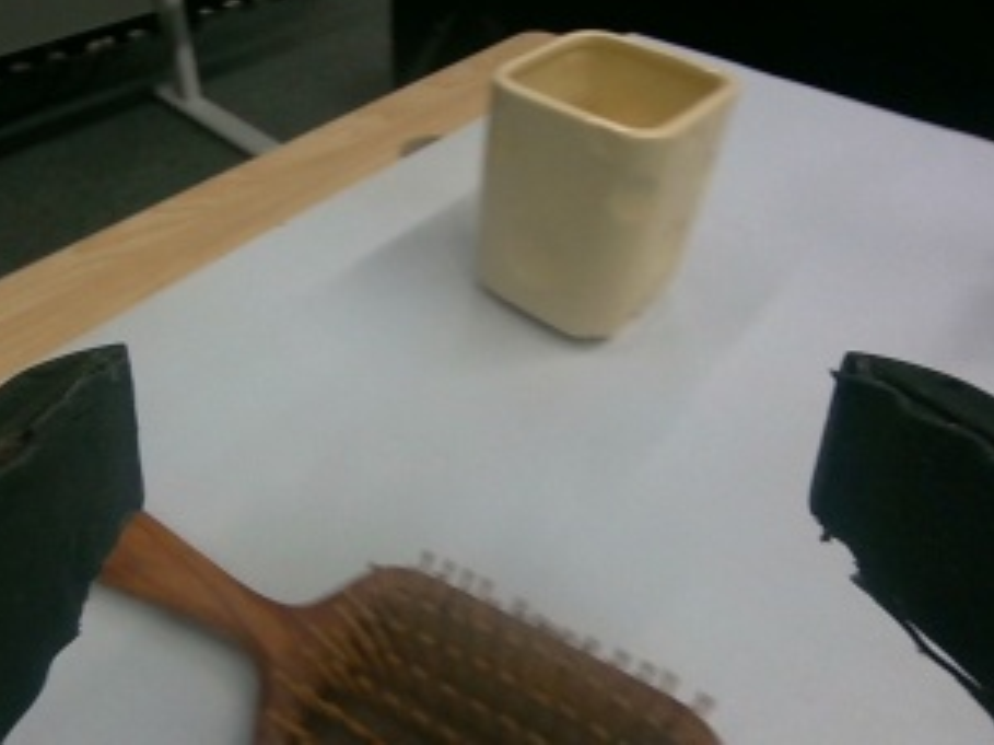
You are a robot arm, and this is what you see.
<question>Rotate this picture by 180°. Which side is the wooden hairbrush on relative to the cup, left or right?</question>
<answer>right</answer>
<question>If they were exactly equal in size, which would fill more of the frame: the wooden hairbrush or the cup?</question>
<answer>the wooden hairbrush</answer>
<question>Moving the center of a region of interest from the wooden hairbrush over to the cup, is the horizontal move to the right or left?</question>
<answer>right</answer>
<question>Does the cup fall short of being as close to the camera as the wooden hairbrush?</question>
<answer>yes</answer>
